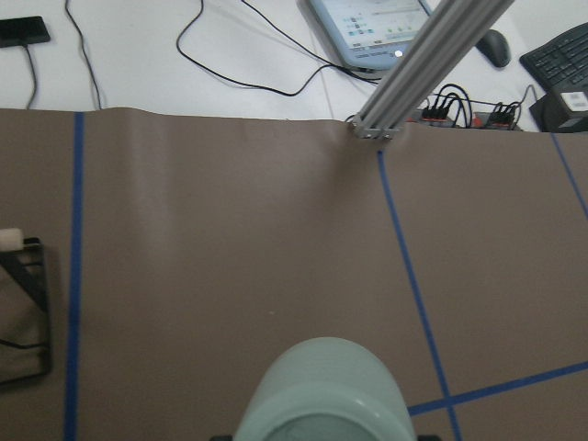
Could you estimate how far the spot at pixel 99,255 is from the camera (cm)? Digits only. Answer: 44.5
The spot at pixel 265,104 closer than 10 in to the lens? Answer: nope
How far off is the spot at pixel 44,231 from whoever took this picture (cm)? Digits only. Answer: 43.8
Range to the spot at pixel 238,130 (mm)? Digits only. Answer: 570
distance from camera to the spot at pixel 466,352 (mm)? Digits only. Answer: 542
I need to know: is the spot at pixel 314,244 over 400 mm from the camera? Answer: yep
